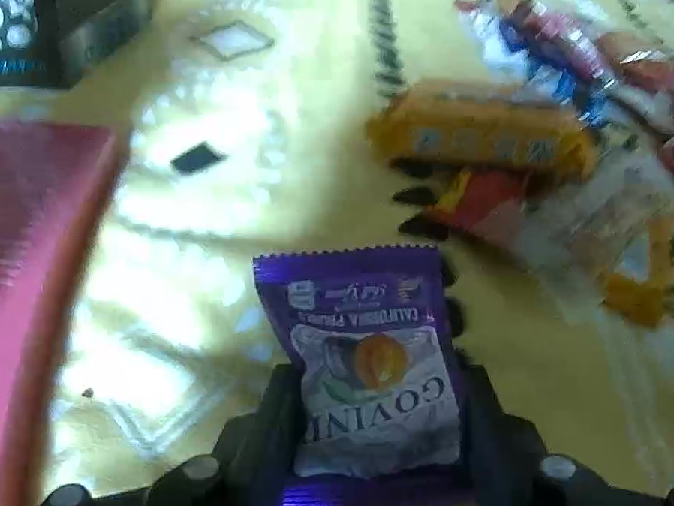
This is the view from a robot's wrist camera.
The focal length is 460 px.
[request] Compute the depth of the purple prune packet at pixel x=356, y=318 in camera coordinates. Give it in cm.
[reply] 11.8 centimeters
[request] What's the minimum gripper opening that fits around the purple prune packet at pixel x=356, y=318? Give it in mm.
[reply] 38 millimeters
